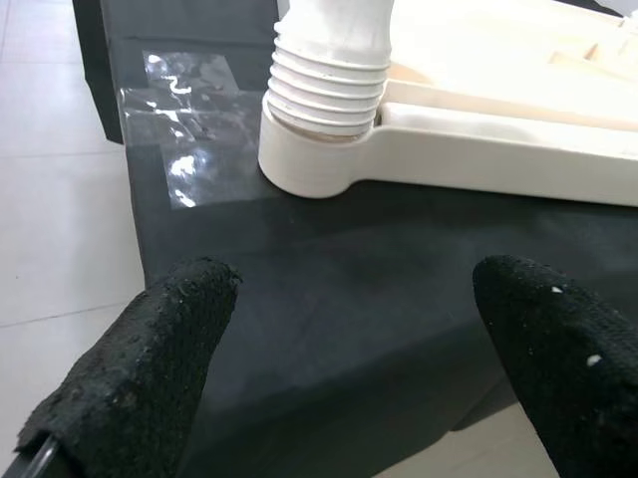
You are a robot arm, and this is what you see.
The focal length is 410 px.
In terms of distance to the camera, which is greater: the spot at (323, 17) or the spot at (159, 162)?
Comparing the spot at (159, 162) and the spot at (323, 17), the more distant object is the spot at (159, 162).
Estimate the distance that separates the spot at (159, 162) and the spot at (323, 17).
Between the spot at (159, 162) and the spot at (323, 17), the distance is 104 millimeters.
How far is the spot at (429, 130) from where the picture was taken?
The spot at (429, 130) is at a depth of 196 millimeters.
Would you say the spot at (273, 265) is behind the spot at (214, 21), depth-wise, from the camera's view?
No.
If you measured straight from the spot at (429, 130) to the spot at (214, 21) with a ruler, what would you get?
Taking depth into account, the spot at (429, 130) and the spot at (214, 21) are 204 millimeters apart.
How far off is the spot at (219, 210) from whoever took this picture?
The spot at (219, 210) sits 185 millimeters from the camera.
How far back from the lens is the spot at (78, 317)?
Seen from the camera, the spot at (78, 317) lies at a depth of 875 millimeters.
